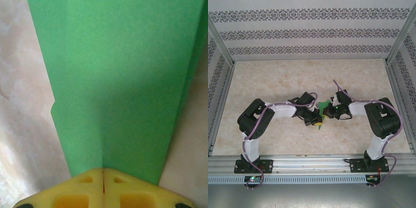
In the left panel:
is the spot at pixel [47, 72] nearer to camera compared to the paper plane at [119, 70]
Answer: No
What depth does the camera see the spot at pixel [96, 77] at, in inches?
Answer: 2.9in
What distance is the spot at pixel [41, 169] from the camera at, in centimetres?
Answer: 15.2cm
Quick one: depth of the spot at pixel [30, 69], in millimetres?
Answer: 112mm
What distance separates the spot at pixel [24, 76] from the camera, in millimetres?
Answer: 120mm
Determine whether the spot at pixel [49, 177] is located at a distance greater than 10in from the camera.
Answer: No
